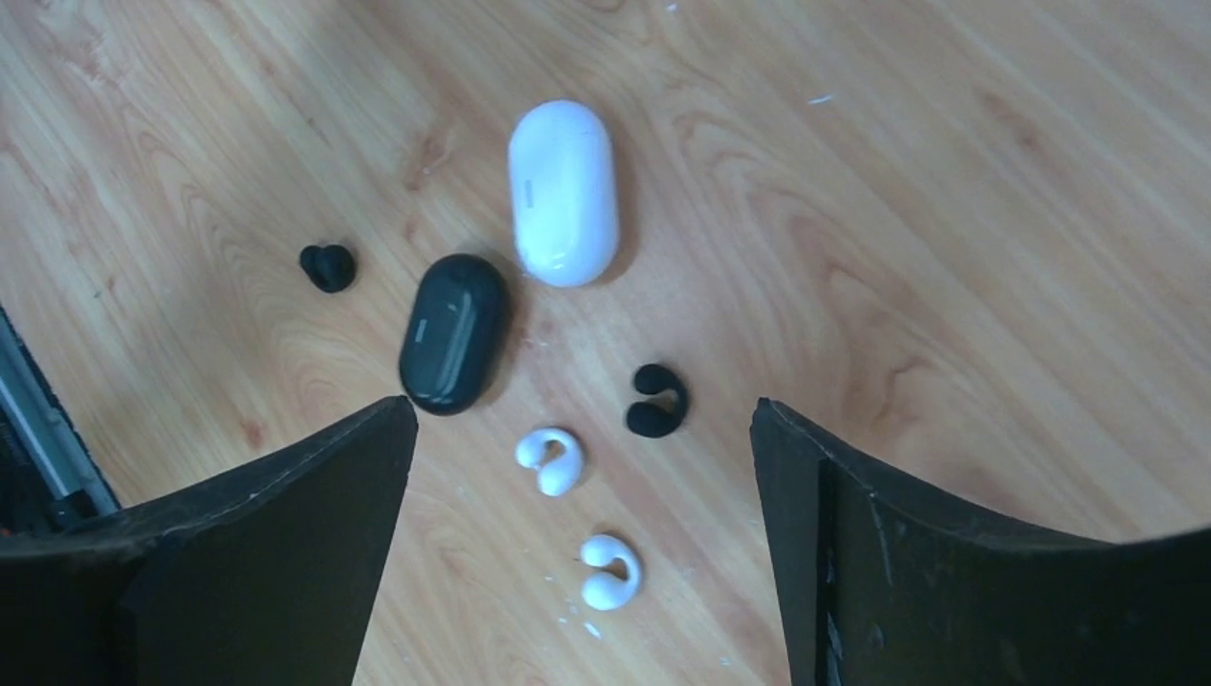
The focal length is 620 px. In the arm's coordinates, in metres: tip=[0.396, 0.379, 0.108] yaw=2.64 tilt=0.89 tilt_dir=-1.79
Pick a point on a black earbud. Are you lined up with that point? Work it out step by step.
Black earbud: pixel (653, 422)
Spot straight below the gripper: (659, 380)
Error right in the image ≈ -0.002 m
Error up in the image ≈ -0.015 m
Image right, in the arm's axes = (cos(yaw), sin(yaw)) = (cos(2.64), sin(2.64)) = (-0.877, 0.481)
Image up, in the arm's axes = (-sin(yaw), cos(yaw)) = (-0.481, -0.877)
Move = error right · image right + error up · image up = -0.002 · (-0.877, 0.481) + (-0.015) · (-0.481, -0.877) = (0.009, 0.012) m
Goal = tip + move = (0.396, 0.379) + (0.009, 0.012) = (0.405, 0.391) m
Distance to move = √(0.009² + 0.012²) = 0.015 m
Lined up (within 0.02 m)? 0.015 < 0.02, so yes
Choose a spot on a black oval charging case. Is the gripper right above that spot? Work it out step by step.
Black oval charging case: pixel (460, 307)
Spot straight below the gripper: (659, 380)
Error right in the image ≈ -0.074 m
Error up in the image ≈ 0.028 m
Image right, in the arm's axes = (cos(yaw), sin(yaw)) = (cos(2.64), sin(2.64)) = (-0.877, 0.481)
Image up, in the arm's axes = (-sin(yaw), cos(yaw)) = (-0.481, -0.877)
Move = error right · image right + error up · image up = -0.074 · (-0.877, 0.481) + 0.028 · (-0.481, -0.877) = (0.051, -0.060) m
Goal = tip + move = (0.396, 0.379) + (0.051, -0.060) = (0.447, 0.319) m
Distance to move = √(0.051² + (-0.060)²) = 0.079 m
Lined up (within 0.02 m)? 0.079 ≥ 0.02, so no
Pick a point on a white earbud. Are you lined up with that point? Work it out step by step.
White earbud: pixel (607, 592)
Spot straight below the gripper: (659, 380)
Error right in the image ≈ -0.020 m
Error up in the image ≈ -0.082 m
Image right, in the arm's axes = (cos(yaw), sin(yaw)) = (cos(2.64), sin(2.64)) = (-0.877, 0.481)
Image up, in the arm's axes = (-sin(yaw), cos(yaw)) = (-0.481, -0.877)
Move = error right · image right + error up · image up = -0.020 · (-0.877, 0.481) + (-0.082) · (-0.481, -0.877) = (0.057, 0.062) m
Goal = tip + move = (0.396, 0.379) + (0.057, 0.062) = (0.453, 0.441) m
Distance to move = √(0.057² + 0.062²) = 0.084 m
Lined up (within 0.02 m)? 0.084 ≥ 0.02, so no
